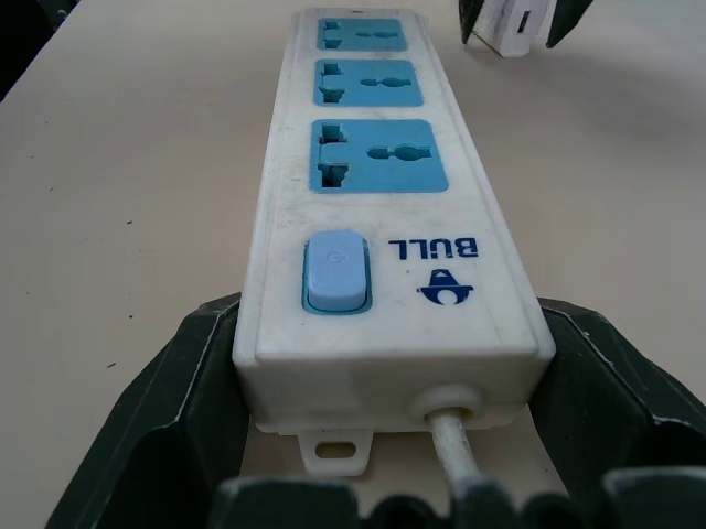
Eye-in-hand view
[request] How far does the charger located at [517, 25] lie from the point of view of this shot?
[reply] Approx. 23.5 centimetres.
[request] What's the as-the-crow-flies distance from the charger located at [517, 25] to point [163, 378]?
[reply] Approx. 25.6 centimetres.
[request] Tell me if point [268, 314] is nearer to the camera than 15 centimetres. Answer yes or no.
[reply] Yes.
